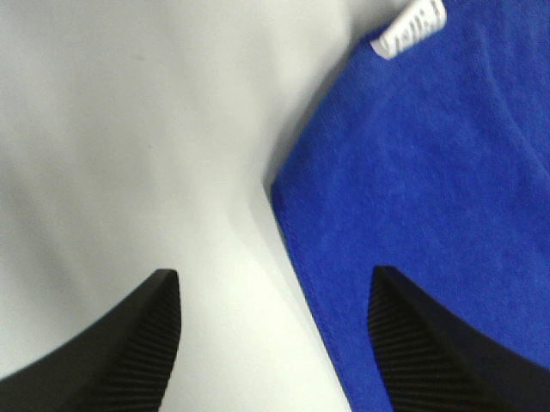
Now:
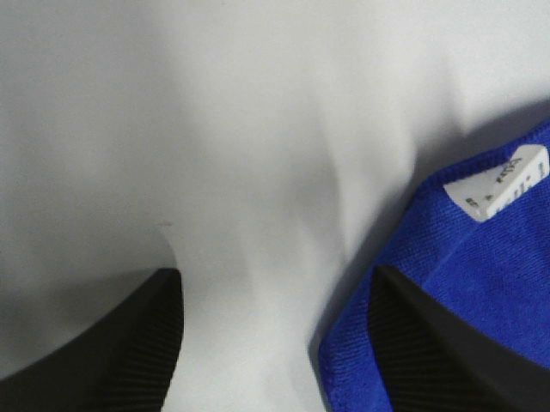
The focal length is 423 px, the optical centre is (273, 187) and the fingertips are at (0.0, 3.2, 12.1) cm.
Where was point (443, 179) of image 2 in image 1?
[370, 37]
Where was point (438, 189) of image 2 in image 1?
[366, 45]
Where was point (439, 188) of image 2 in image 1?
[366, 44]
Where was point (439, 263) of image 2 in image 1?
[369, 111]
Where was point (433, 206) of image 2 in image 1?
[361, 59]
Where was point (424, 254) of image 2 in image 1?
[354, 101]
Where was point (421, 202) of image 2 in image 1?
[352, 58]
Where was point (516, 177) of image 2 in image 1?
[409, 10]
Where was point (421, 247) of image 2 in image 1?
[352, 95]
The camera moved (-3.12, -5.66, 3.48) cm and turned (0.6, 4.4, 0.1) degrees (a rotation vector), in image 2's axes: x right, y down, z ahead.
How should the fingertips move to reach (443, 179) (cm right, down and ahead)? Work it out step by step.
In image 1: (370, 37)
Lens distortion: small
With the camera's turn undone = (370, 37) rotated by (-0.6, -4.4, -0.1) degrees = (336, 44)
Shift in y = 44 - 179 = -135 px
Pixels from centre = 44 - 187 = -143 px
Depth = (focal length * move down - pixels from centre * move ahead) / shift = (423 * (-5.66) - (-143) * 3.48) / (-135) = (-2394.18 - (-497.64)) / (-135) = -1896.54 / (-135) = 14.0 cm
Right of the camera = (x - centre x) * depth / focal length = (443 - 273) * 14.0 / 423 = 5.6 cm
Down from the camera = (y - centre y) * depth / focal length = (179 - 187) * 14.0 / 423 = -0.3 cm
Offset = (right, down, depth) - fingertips = (5.6, -0.3, 14.0) - (0.0, 3.2, 12.1) = (5.6, -3.5, 1.9) cm
Would closing now pinch that exact spot? no
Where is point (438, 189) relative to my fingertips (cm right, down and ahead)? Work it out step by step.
In image 1: (366, 45)
Lens distortion: small
With the camera's turn undone = (366, 45) rotated by (-0.6, -4.4, -0.1) degrees = (332, 52)
Shift in y = 52 - 189 = -137 px
Pixels from centre = 52 - 187 = -135 px
Depth = (focal length * move down - pixels from centre * move ahead) / shift = (423 * (-5.66) - (-135) * 3.48) / (-137) = (-2394.18 - (-469.8)) / (-137) = -1924.38 / (-137) = 14.0 cm
Right of the camera = (x - centre x) * depth / focal length = (438 - 273) * 14.0 / 423 = 5.5 cm
Down from the camera = (y - centre y) * depth / focal length = (189 - 187) * 14.0 / 423 = 0.1 cm
Offset = (right, down, depth) - fingertips = (5.5, 0.1, 14.0) - (0.0, 3.2, 12.1) = (5.5, -3.1, 1.9) cm
Would closing now pinch that exact spot? no
